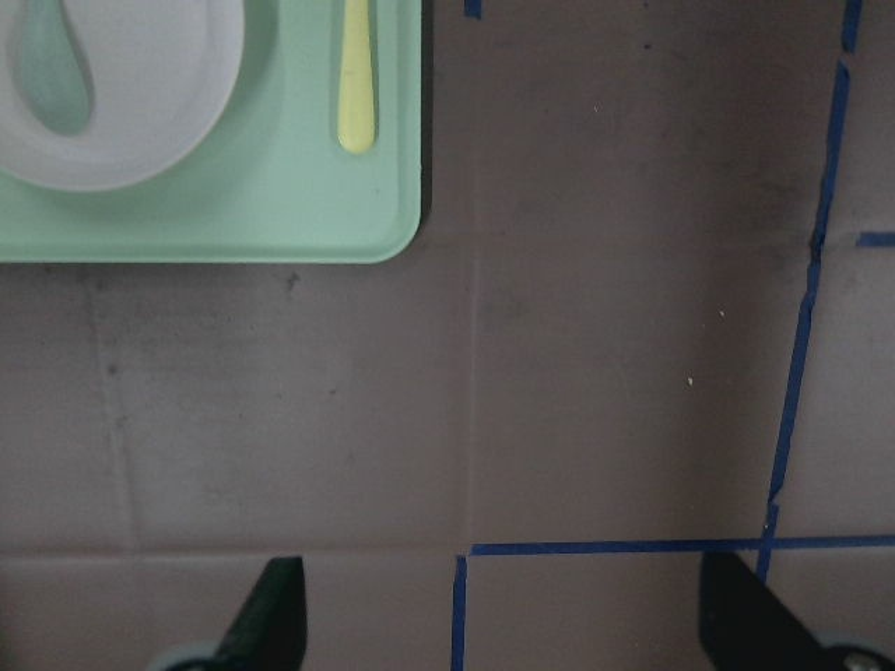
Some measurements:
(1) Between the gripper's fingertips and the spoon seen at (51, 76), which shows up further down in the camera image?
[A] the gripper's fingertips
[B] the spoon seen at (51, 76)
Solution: A
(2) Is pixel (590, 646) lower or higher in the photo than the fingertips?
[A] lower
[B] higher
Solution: A
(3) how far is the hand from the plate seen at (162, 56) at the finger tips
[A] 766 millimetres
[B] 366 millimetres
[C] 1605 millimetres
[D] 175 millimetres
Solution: B
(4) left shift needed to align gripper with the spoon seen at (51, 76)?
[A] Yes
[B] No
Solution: A
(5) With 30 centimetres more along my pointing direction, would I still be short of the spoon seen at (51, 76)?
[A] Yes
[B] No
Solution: B
